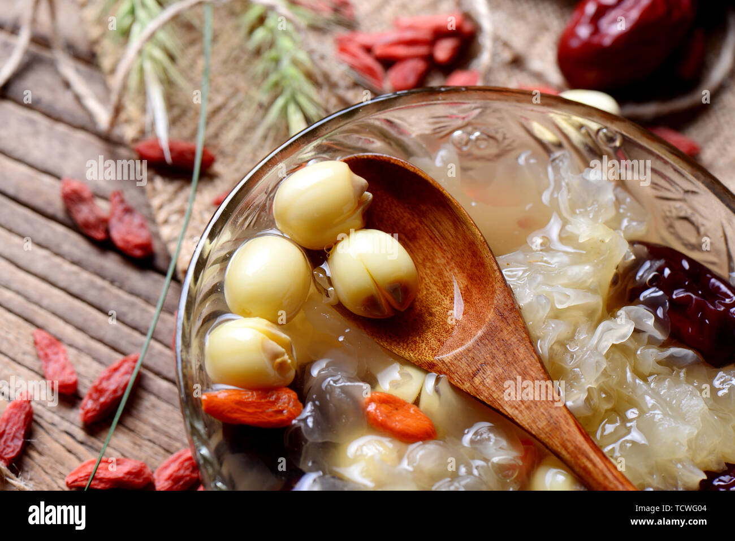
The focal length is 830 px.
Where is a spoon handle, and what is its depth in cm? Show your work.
Pixel: (531, 414)
Opposite edges: (470, 325), (613, 489)
Size in pixels = √((613 − 470)² + (489 − 325)²) = 218 px
Actual size ≈ 3.8 cm
Distance from the camera = focal length × actual size / size in pixels = 830 × 3.8 / 218 = 14.5 cm
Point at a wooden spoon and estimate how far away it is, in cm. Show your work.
Pixel: (479, 322)
Opposite edges: (362, 154), (588, 487)
Size in pixels = √((588 − 362)² + (487 − 154)²) = 402 px
Actual size ≈ 7.3 cm
Distance from the camera = focal length × actual size / size in pixels = 830 × 7.3 / 402 = 15.1 cm
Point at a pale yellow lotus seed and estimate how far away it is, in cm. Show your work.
Pixel: (321, 203)
Opposite edges: (276, 223), (367, 184)
Size in pixels = √((367 − 276)² + (223 − 184)²) = 99 px
Actual size ≈ 1.7 cm
Distance from the camera = focal length × actual size / size in pixels = 830 × 1.7 / 99 = 14.3 cm
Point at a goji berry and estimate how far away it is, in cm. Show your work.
Pixel: (253, 406)
Opposite edges: (201, 404), (302, 409)
Size in pixels = √((302 − 201)² + (409 − 404)²) = 101 px
Actual size ≈ 1.7 cm
Distance from the camera = focal length × actual size / size in pixels = 830 × 1.7 / 101 = 14.0 cm
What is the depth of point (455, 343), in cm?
14.9
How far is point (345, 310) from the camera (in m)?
0.150
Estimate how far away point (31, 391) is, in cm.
17.4
